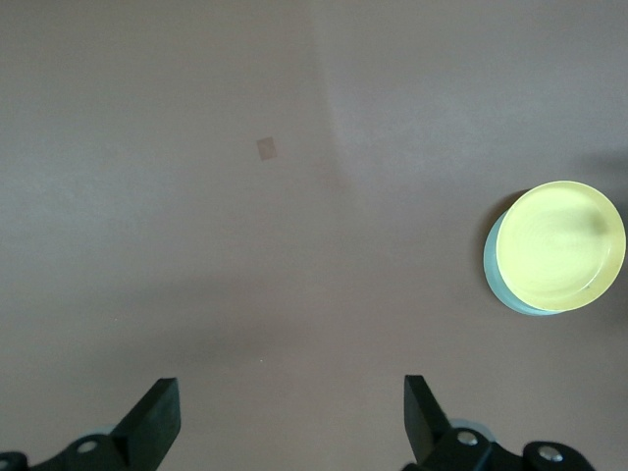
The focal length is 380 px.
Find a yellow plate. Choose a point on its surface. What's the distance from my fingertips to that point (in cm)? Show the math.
Where the fingertips would meet: at (293, 383), depth ≈ 16.4 cm
Yellow plate: at (561, 237), depth ≈ 55.1 cm
Ahead = object depth - fingertip depth = 55.1 - 16.4 = 38.7 cm
Right of the fingertips ≈ 36.8 cm
Down from the fingertips ≈ -6.5 cm
Total distance = √(ahead² + right² + down²) = √(38.7² + 36.8² + (-6.5)²) = 53.8 cm
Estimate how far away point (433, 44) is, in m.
0.538
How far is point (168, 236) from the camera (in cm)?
56.4
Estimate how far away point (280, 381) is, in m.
0.585
